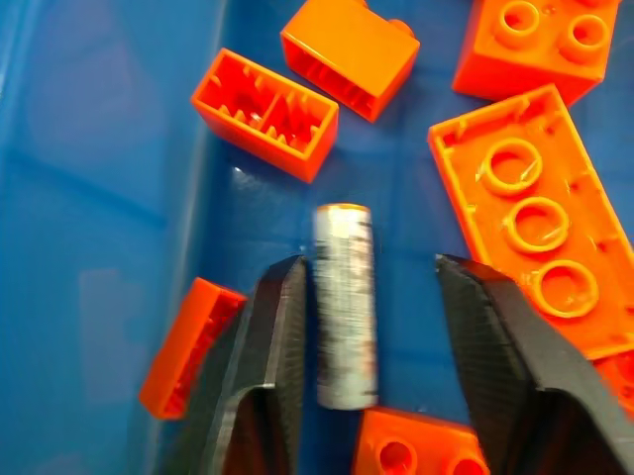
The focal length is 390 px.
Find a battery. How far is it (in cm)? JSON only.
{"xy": [346, 308], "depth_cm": 9.9}
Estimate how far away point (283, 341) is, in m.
0.070
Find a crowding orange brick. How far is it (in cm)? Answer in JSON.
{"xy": [525, 219], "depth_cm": 10.0}
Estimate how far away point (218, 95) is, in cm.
10.2
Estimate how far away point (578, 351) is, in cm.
6.5
